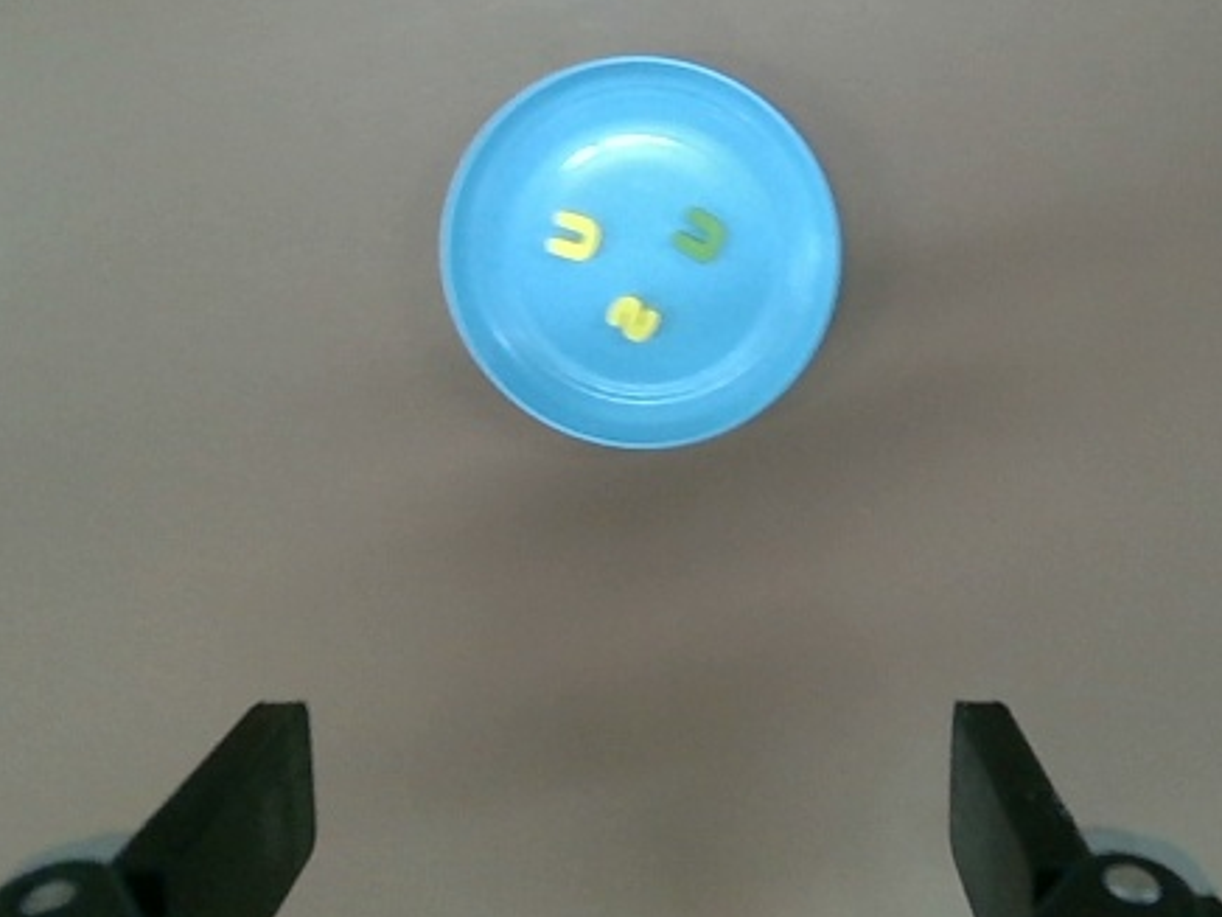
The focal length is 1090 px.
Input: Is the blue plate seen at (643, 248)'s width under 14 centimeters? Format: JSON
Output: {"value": false}
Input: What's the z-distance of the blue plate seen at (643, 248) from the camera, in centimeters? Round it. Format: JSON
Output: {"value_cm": 56}
